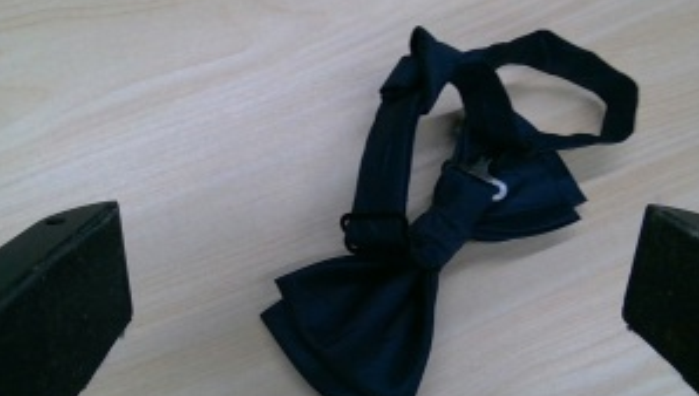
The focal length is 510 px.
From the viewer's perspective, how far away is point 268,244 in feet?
0.56

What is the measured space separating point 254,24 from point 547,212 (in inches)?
4.99

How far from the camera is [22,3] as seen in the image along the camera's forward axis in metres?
0.19

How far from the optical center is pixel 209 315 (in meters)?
0.16

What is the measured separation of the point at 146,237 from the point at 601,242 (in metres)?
0.16

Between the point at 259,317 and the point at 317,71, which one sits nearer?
the point at 259,317

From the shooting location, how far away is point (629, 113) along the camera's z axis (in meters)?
0.19

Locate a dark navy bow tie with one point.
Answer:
(362, 336)

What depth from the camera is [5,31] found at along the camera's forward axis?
0.18 meters

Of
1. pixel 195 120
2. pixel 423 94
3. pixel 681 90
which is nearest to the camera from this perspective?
pixel 423 94

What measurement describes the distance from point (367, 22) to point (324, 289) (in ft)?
0.34

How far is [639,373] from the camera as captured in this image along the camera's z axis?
0.565 ft

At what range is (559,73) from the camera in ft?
0.64

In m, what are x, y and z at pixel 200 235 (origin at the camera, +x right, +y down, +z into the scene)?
(-0.050, 0.013, 0.171)

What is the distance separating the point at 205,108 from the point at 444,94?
0.290ft

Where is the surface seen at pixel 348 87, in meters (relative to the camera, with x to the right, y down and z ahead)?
(-0.001, -0.041, 0.191)

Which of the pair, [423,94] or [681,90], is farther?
[681,90]

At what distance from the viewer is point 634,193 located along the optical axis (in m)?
0.19
